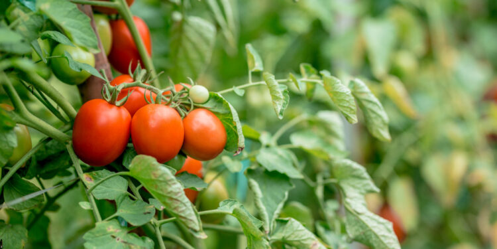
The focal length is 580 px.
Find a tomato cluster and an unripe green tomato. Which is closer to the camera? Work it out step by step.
Tomato cluster: pixel (144, 128), depth ≈ 55.9 cm
Unripe green tomato: pixel (213, 198), depth ≈ 75.3 cm
Depths: 55.9 < 75.3
Closer: tomato cluster
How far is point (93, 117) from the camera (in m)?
0.559
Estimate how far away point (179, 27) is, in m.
0.809
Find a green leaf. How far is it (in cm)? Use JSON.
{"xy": [166, 191], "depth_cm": 50.9}
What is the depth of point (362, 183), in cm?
73.3
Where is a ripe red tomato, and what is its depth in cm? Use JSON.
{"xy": [101, 132], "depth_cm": 55.4}
